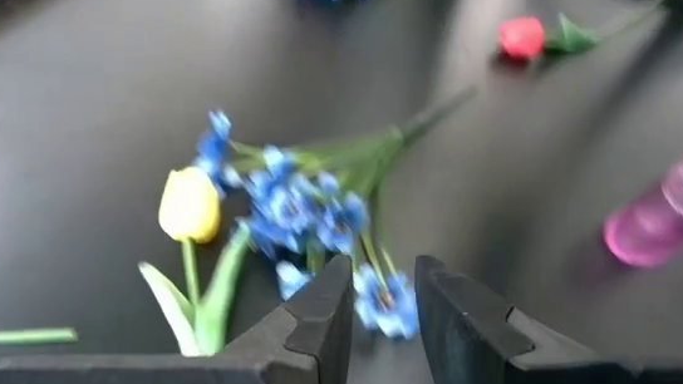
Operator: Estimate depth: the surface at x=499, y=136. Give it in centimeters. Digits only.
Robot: 37.9
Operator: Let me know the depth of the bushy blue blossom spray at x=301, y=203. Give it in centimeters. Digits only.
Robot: 25.7
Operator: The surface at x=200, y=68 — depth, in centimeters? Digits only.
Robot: 38.5
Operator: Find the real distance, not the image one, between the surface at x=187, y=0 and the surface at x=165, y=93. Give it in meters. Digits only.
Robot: 0.144
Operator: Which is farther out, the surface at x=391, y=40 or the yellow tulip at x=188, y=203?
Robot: surface at x=391, y=40
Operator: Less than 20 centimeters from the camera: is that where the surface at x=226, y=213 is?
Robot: Nope
